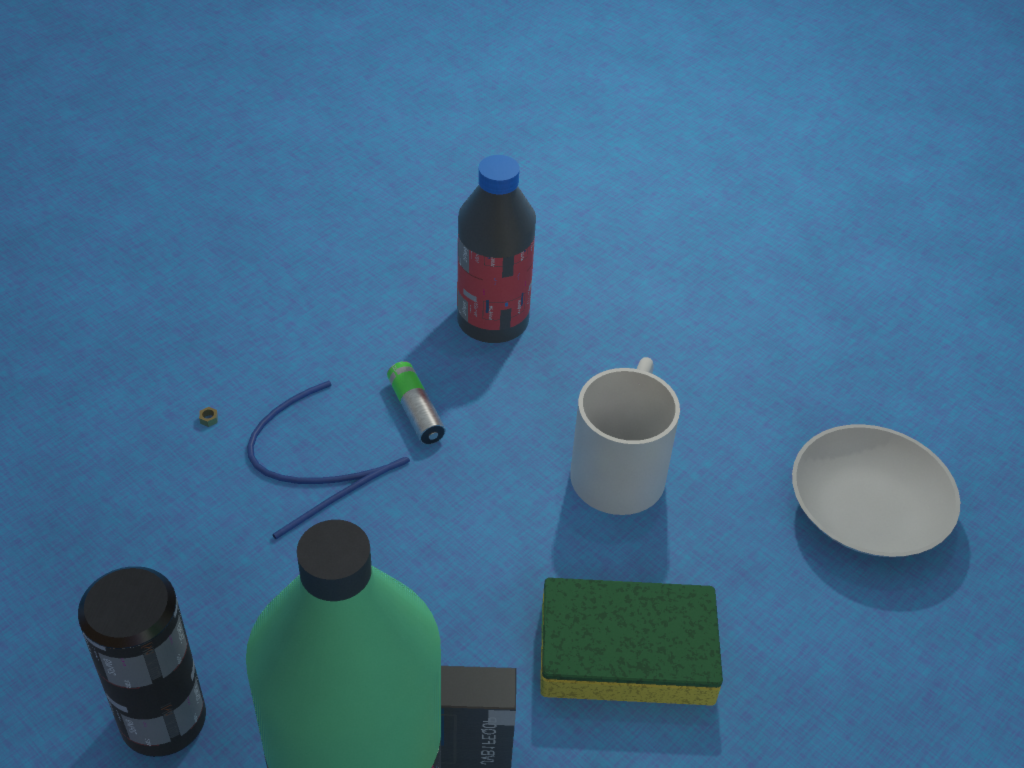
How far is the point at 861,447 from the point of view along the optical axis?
978mm

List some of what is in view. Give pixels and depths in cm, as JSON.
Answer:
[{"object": "bowl", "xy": [876, 490], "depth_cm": 96.4}]

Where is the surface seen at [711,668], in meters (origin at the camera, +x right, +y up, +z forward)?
(0.126, -0.179, 0.829)

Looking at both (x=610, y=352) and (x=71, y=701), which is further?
(x=610, y=352)

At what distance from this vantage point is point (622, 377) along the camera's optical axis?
36.88 inches

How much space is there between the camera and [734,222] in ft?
3.835

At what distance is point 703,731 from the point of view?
0.832 metres

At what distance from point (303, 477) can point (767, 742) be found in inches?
14.58

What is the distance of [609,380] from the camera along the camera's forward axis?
93.6cm

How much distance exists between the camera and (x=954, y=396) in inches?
40.81

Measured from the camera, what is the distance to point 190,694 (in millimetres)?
781

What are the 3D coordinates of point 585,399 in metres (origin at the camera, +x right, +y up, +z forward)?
(0.052, -0.011, 0.927)

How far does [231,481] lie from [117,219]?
316 mm

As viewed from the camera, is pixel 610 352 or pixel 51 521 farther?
pixel 610 352

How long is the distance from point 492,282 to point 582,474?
0.172m

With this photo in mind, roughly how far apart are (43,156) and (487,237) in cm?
47.1

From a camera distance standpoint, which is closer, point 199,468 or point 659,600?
point 659,600

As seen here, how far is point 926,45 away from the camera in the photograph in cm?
137.3
